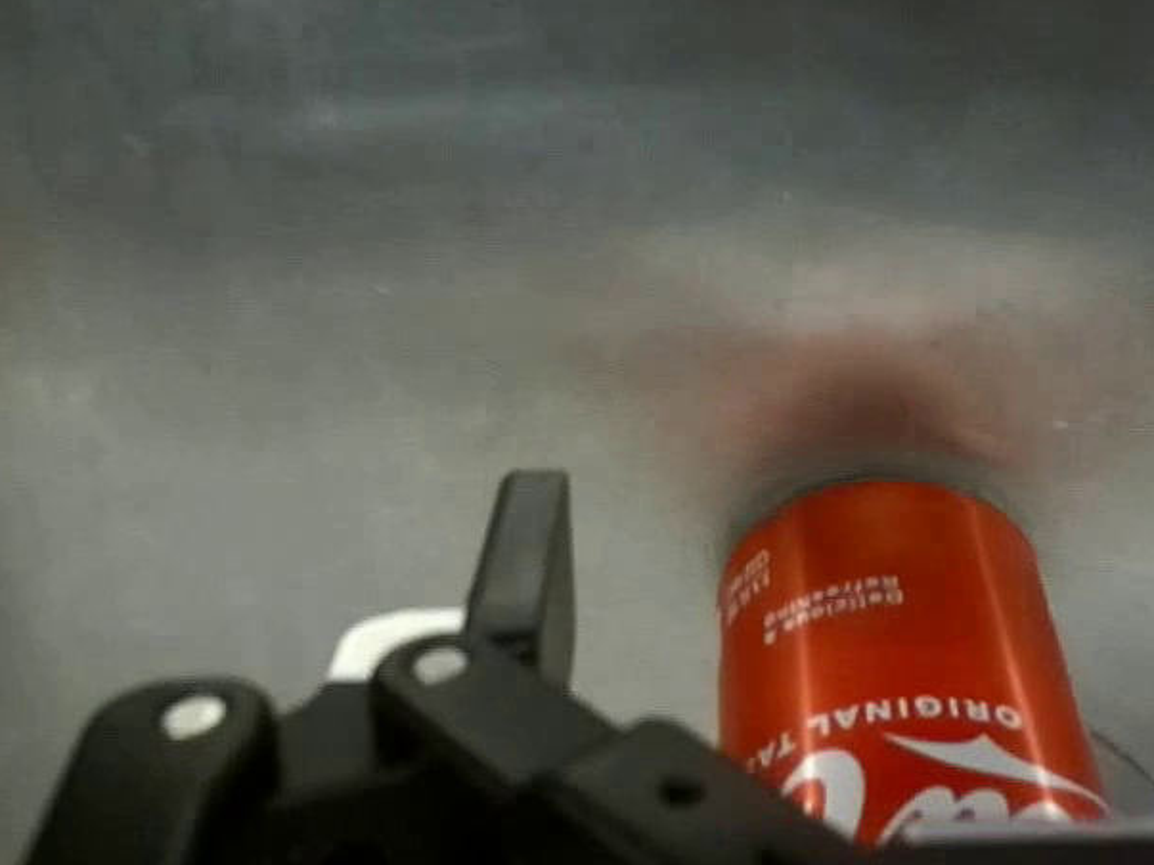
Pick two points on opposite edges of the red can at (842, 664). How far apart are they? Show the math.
Actual span ≈ 5.3 cm
Edges: (718, 678), (1059, 640)
Span in pixels = √((1059 − 718)² + (678 − 640)²) = 343 px
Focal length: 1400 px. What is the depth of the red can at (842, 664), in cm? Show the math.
Distance = focal length × actual span / span in pixels = 1400 × 5.3 / 343 = 21.6 cm
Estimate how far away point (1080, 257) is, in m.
0.213
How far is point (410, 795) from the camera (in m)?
0.109
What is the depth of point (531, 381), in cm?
22.6
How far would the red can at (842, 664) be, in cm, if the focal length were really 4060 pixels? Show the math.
Distance = focal length × actual span / span in pixels = 4060 × 5.3 / 343 = 62.7 cm
